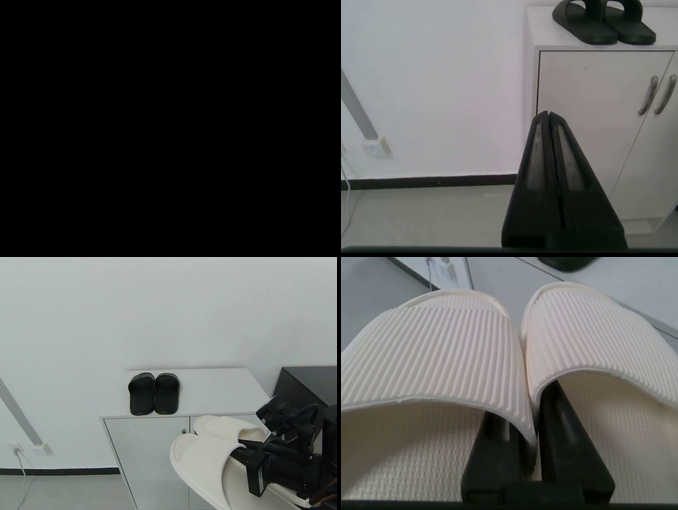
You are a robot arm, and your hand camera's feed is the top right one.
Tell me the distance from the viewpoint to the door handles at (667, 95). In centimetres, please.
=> 49.4
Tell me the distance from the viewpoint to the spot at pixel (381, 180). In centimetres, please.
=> 111.0
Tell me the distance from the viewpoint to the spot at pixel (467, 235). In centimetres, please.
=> 100.1
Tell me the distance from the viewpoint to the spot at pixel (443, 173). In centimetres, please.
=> 111.2
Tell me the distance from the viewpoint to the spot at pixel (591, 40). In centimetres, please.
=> 42.7
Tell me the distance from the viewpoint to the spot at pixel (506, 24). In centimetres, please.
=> 70.7
